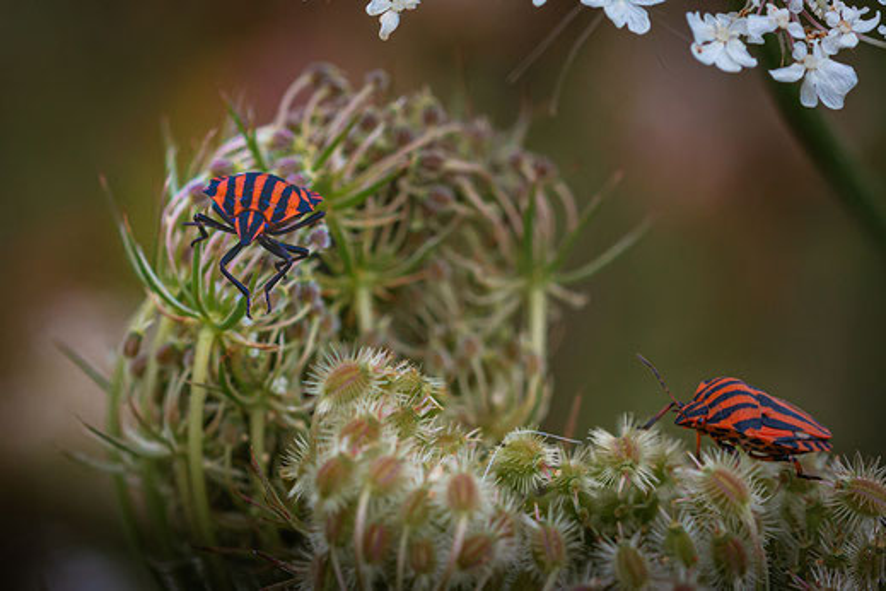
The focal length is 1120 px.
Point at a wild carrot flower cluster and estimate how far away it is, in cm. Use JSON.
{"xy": [373, 280], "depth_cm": 8.9}
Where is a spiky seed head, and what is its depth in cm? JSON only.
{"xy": [724, 487], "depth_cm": 6.5}
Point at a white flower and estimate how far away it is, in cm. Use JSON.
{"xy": [818, 76], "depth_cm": 6.6}
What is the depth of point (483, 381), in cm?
9.3
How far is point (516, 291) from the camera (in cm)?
9.9
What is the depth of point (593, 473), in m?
0.069
